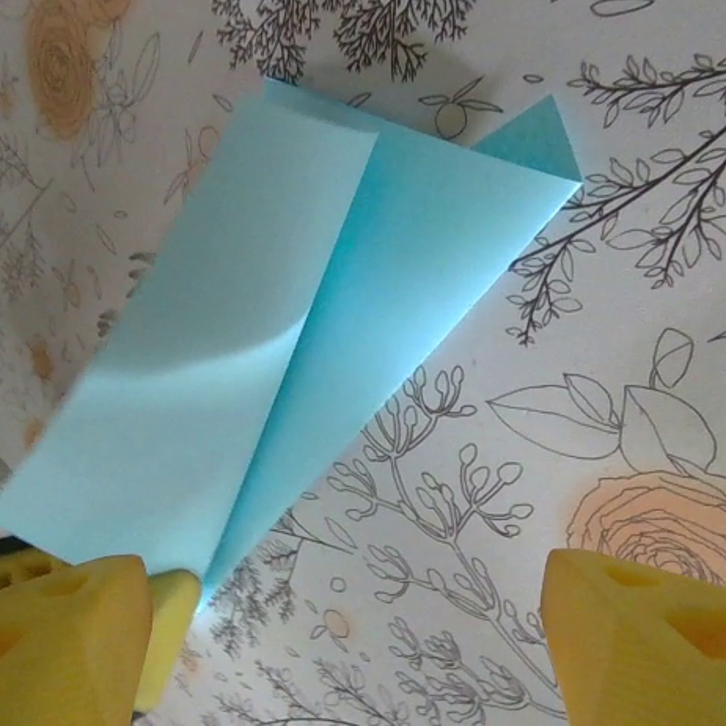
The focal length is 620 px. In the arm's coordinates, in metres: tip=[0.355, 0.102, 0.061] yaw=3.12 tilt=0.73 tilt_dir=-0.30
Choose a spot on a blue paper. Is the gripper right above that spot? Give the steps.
Blue paper: pixel (266, 333)
Spot straight below the gripper: (496, 470)
Gap right in the image ≈ -0.041 m
Gap up in the image ≈ 0.029 m
Image right, in the arm's axes = (cos(yaw), sin(yaw)) = (cos(3.12), sin(3.12)) = (-1.000, 0.022)
Image up, in the arm's axes = (-sin(yaw), cos(yaw)) = (-0.022, -1.000)
Move = gap right × image right + gap up × image up = -0.041 × (-1.000, 0.022) + 0.029 × (-0.022, -1.000) = (0.040, -0.030) m
Goal = tip + move = (0.355, 0.102) + (0.040, -0.030) = (0.395, 0.072) m
Distance to move = √(0.040² + (-0.030)²) = 0.050 m
Lined up (within 0.02 m)? 0.050 ≥ 0.02, so no
